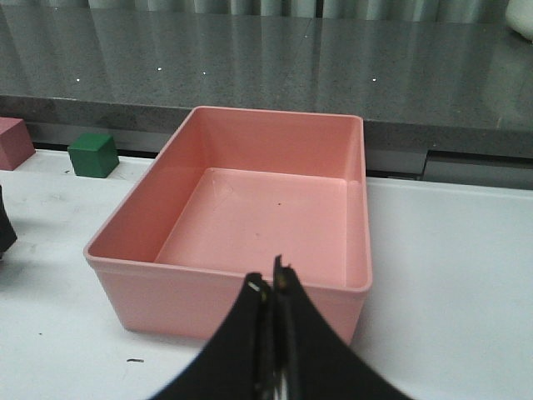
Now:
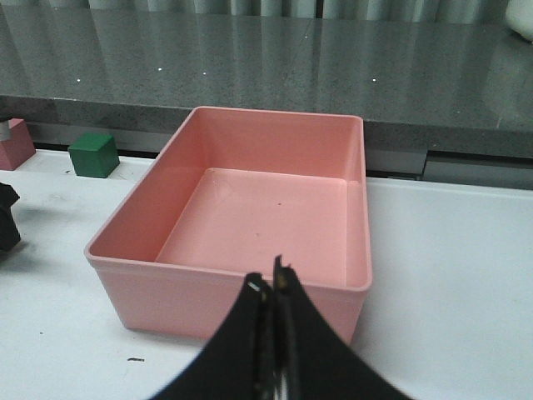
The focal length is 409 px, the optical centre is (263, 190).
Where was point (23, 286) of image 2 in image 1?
[22, 286]
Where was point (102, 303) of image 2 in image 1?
[101, 304]
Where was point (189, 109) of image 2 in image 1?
[189, 109]
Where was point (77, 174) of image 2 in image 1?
[77, 174]
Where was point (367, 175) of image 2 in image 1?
[367, 175]
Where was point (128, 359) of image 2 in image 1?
[128, 360]
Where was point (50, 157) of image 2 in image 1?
[49, 157]
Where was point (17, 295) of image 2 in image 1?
[16, 295]
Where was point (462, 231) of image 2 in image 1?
[462, 231]
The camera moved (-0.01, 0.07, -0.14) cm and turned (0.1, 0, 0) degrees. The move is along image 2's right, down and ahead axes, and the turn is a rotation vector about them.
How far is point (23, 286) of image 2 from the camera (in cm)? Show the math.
Match in image 1: (22, 286)
Lens distortion: small
Corrected for the turn = (22, 286) rotated by (-0.1, 0, 0) degrees = (22, 287)
Shift in x = 22 - 23 = -1 px, too small to triangulate
Estimated depth: about 45.2 cm
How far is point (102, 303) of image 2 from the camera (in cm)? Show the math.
Match in image 1: (101, 304)
Lens distortion: small
Corrected for the turn = (101, 304) rotated by (-0.1, 0, 0) degrees = (101, 305)
Shift in y = 305 - 303 = 2 px, too small to triangulate
Estimated depth: about 43.0 cm
